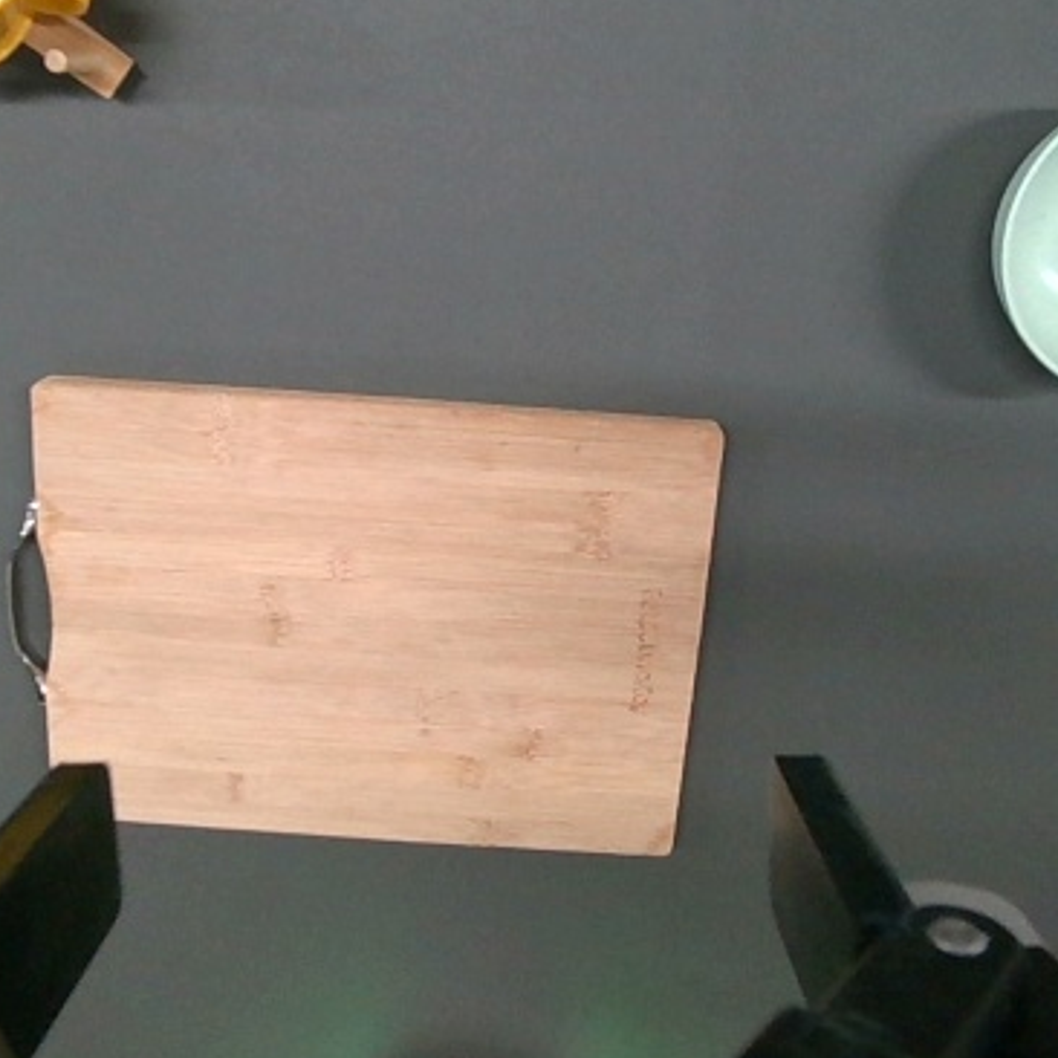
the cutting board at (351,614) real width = 32.3 centimetres.
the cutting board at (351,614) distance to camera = 55.8 centimetres.
